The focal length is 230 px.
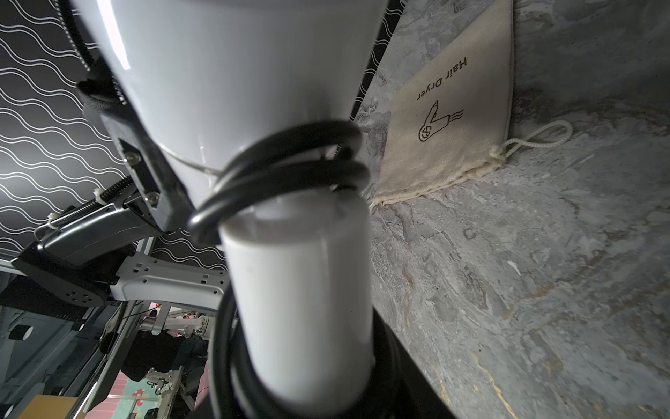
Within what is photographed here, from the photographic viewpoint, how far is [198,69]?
0.043 meters

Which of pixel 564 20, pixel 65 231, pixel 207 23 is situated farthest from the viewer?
pixel 65 231

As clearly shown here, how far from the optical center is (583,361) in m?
0.151

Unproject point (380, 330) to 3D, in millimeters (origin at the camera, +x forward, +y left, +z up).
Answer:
(75, -18, -38)

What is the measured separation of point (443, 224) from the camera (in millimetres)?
280

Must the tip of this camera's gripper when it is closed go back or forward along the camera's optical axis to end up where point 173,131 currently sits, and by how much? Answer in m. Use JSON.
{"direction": "back", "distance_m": 0.041}

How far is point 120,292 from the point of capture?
0.352 metres

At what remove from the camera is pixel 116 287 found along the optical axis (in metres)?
0.348

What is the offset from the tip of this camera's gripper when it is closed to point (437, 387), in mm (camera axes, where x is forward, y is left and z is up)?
(129, -107, -112)

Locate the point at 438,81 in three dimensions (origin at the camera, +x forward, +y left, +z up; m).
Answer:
(0.382, -0.187, 0.188)

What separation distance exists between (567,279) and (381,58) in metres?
0.673

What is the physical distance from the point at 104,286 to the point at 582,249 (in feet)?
1.792

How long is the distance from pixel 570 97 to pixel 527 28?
0.390 feet

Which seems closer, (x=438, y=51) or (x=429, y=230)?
(x=429, y=230)

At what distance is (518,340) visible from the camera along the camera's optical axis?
18.3cm

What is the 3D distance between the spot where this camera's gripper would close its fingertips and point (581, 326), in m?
0.185

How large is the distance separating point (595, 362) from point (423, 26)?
56.3 centimetres

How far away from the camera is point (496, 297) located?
0.678 ft

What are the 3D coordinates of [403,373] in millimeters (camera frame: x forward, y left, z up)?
(64, -22, -43)

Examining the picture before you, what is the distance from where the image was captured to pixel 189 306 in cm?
39.8

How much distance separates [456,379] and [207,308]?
14.77 inches

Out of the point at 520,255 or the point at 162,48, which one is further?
the point at 520,255

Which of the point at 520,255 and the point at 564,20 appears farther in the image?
the point at 564,20

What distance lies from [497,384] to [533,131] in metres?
0.213

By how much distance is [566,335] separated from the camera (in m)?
0.162

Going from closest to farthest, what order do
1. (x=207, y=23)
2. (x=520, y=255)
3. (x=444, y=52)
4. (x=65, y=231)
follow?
(x=207, y=23) < (x=520, y=255) < (x=65, y=231) < (x=444, y=52)

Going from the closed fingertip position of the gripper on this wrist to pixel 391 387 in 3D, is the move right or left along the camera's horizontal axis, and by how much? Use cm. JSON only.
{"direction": "right", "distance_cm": 1.7}
